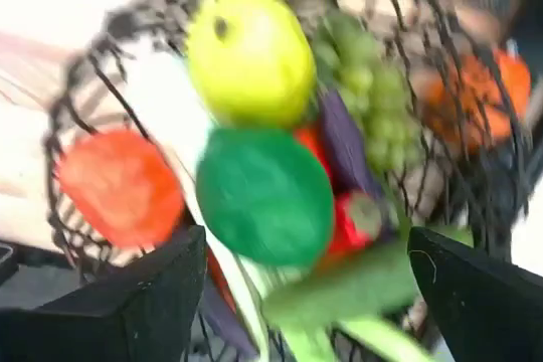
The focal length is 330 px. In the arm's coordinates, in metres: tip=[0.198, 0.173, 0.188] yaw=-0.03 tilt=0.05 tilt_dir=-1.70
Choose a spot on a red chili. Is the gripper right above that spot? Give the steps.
Red chili: at (350, 226)
Going straight down, the gripper lands at: (305, 182)
Offset right in the picture ≈ 0.029 m
Offset up in the picture ≈ -0.039 m
Picture right, in the arm's axes = (cos(yaw), sin(yaw)) = (cos(-0.03), sin(-0.03)) = (1.000, -0.030)
Picture up, in the arm's axes = (-sin(yaw), cos(yaw)) = (0.030, 1.000)
Move = offset right × picture right + offset up × picture up = 0.029 × (1.000, -0.030) + (-0.039) × (0.030, 1.000) = (0.028, -0.040) m
Target = tip + move = (0.198, 0.173) + (0.028, -0.040) = (0.226, 0.133) m
Distance to move = √(0.028² + (-0.040)²) = 0.049 m
Lined up (within 0.02 m)? 0.049 ≥ 0.02, so no
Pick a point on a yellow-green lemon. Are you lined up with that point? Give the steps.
Yellow-green lemon: at (249, 58)
Going straight down, the gripper lands at: (305, 182)
Offset right in the picture ≈ -0.027 m
Offset up in the picture ≈ 0.053 m
Picture right, in the arm's axes = (cos(yaw), sin(yaw)) = (cos(-0.03), sin(-0.03)) = (1.000, -0.030)
Picture up, in the arm's axes = (-sin(yaw), cos(yaw)) = (0.030, 1.000)
Move = offset right × picture right + offset up × picture up = -0.027 × (1.000, -0.030) + 0.053 × (0.030, 1.000) = (-0.025, 0.054) m
Target = tip + move = (0.198, 0.173) + (-0.025, 0.054) = (0.173, 0.227) m
Distance to move = √((-0.025)² + 0.054²) = 0.060 m
Lined up (within 0.02 m)? 0.060 ≥ 0.02, so no
